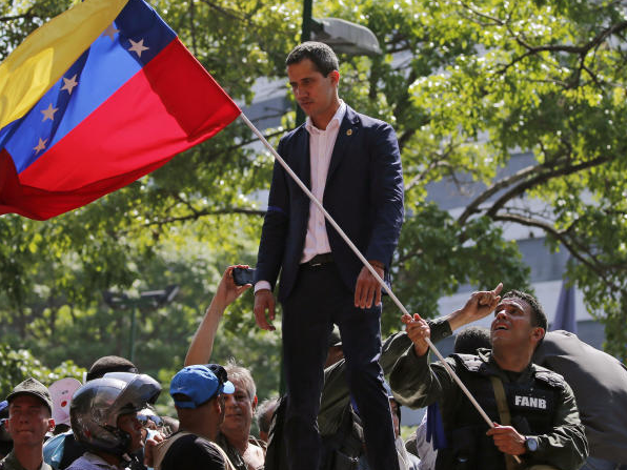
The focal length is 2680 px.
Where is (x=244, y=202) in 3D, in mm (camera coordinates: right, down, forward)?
(-1183, -560, 46049)

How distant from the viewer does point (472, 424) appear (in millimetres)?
13341

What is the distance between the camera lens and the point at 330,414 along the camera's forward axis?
561 inches

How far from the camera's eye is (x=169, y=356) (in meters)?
80.1

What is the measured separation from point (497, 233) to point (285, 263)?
98.7ft

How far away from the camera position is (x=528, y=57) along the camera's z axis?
39425 mm

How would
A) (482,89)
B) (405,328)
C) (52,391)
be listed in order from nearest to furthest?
(405,328), (52,391), (482,89)

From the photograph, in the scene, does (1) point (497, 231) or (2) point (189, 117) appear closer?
(2) point (189, 117)

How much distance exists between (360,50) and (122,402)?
19.2m

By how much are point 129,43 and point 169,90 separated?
14.0 inches

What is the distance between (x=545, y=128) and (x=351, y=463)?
29.9 meters

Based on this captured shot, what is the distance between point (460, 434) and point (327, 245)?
117 centimetres

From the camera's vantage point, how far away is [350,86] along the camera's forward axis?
44339 mm

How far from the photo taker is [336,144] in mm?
13791

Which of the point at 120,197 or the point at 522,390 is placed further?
the point at 120,197

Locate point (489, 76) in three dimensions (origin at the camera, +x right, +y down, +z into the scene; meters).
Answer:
(2.58, -2.32, 39.19)

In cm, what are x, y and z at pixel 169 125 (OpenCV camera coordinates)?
(-79, -60, 1483)

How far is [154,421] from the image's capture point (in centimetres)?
1455

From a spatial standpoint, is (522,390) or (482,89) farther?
(482,89)

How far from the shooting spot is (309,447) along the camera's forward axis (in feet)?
43.4

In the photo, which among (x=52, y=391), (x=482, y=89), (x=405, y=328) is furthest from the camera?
(x=482, y=89)

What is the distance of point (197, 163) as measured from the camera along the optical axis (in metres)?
42.6

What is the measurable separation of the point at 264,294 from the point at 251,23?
25814mm
